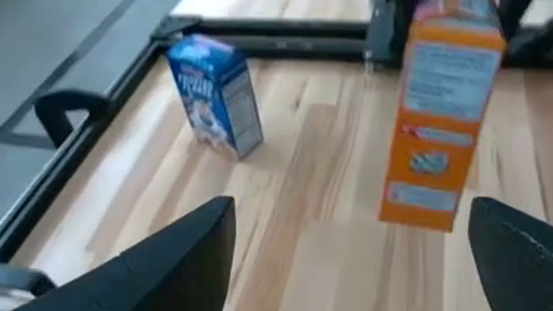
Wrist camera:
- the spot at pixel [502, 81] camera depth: 55.8cm
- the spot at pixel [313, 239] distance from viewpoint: 44.7cm
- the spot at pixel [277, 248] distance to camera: 44.5cm
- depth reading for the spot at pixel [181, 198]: 51.0cm
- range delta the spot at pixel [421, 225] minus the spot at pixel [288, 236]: -18.9cm
